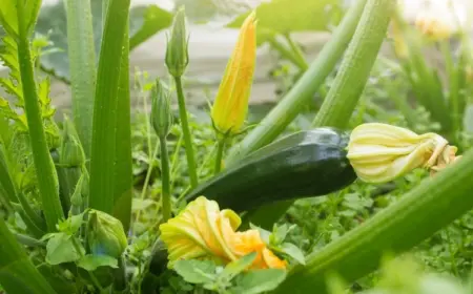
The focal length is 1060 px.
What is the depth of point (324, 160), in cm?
89.2
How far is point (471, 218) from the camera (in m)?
1.011
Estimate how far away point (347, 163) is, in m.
0.891
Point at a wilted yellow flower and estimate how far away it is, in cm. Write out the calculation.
Position in the image: (213, 236)
Edges: (161, 225), (285, 261)
Span in the image = √((285 − 161)² + (261 − 225)²) = 129 px
True span ≈ 10.2 cm
Distance from the camera = focal length × true span / span in the image = 1060 × 10.2 / 129 = 83.8 cm
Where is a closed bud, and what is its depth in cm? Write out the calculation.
Position in the image: (237, 82)
Edges: (224, 132), (253, 12)
Span in the image = √((253 − 224)² + (132 − 12)²) = 123 px
True span ≈ 11.1 cm
Distance from the camera = focal length × true span / span in the image = 1060 × 11.1 / 123 = 95.7 cm
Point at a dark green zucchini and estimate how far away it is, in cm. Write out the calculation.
Position in the image: (284, 172)
Edges: (187, 200), (345, 153)
Span in the image = √((345 − 187)² + (200 − 153)²) = 165 px
True span ≈ 14.2 cm
Distance from the camera = focal length × true span / span in the image = 1060 × 14.2 / 165 = 91.2 cm
